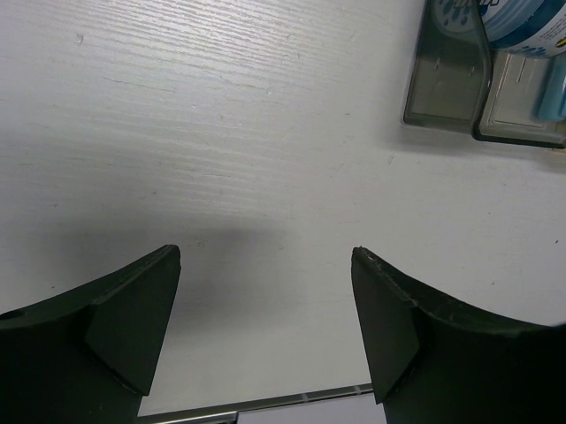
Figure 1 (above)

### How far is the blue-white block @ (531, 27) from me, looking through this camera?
~18.0 cm

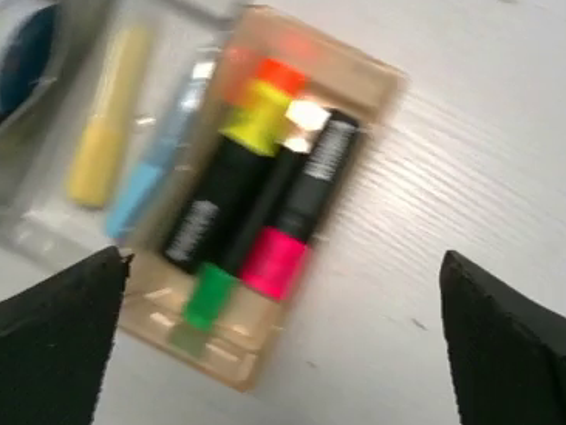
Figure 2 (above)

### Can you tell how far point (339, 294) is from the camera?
~33.2 cm

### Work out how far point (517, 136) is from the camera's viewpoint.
~33.1 cm

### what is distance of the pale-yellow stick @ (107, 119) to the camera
~33.9 cm

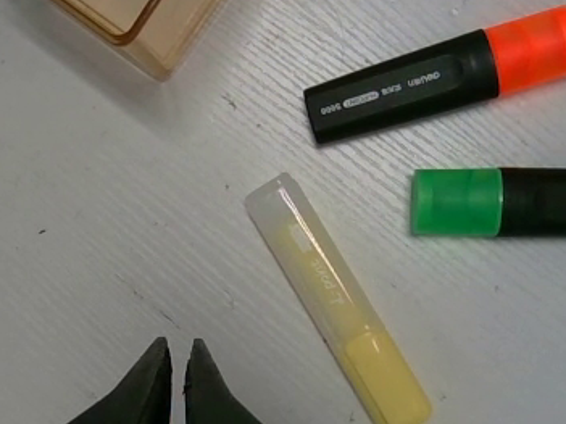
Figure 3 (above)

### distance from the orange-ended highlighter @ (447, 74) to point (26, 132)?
~18.3 cm

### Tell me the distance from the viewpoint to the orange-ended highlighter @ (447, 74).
~26.1 cm

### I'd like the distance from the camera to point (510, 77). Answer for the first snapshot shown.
~25.7 cm

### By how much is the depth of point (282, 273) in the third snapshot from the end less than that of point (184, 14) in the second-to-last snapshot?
10.1 cm

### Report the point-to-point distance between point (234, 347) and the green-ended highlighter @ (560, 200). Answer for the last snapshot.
~14.2 cm

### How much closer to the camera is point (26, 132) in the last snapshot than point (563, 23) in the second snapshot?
4.7 cm

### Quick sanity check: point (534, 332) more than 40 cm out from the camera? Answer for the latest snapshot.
no

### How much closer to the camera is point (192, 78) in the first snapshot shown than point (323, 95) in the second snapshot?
14.4 cm

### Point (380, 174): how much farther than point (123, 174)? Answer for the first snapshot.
~5.7 cm

